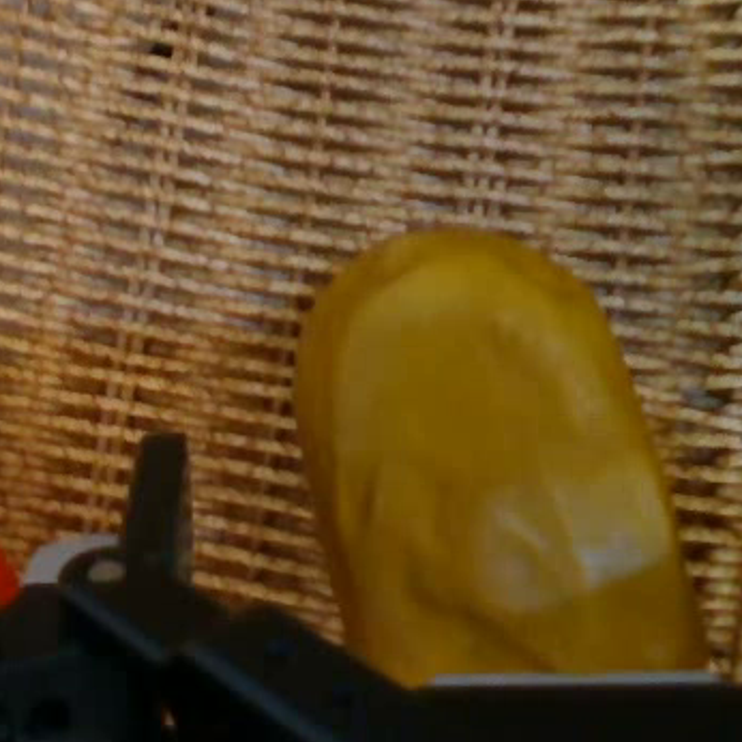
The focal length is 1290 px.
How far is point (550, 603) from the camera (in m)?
0.187
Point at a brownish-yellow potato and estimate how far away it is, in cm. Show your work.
Location: (494, 507)
Edge pixels: (318, 506), (646, 429)
Apparent size = sqrt((646 - 318)^2 + (506 - 429)^2) = 337 px
Real size: about 5.1 cm
Distance = focal length * real size / apparent size = 1290 * 5.1 / 337 = 19.5 cm
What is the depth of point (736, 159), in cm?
23.9
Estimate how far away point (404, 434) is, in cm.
19.8
